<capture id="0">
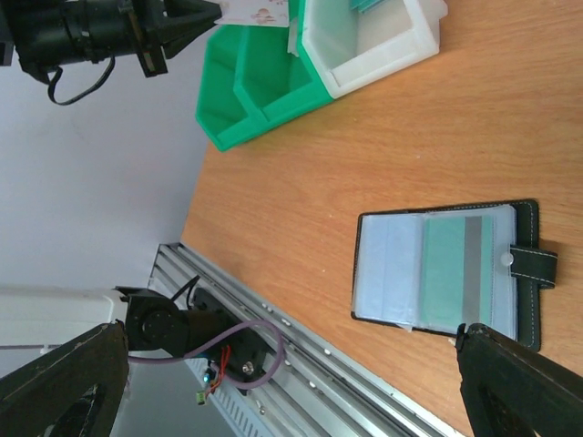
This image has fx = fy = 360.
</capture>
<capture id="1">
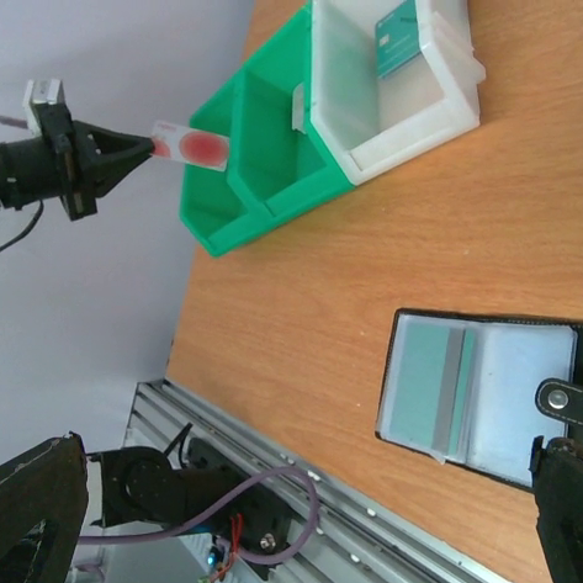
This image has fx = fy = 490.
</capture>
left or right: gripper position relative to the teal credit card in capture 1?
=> Left.
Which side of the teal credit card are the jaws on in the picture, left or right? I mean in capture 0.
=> Left.
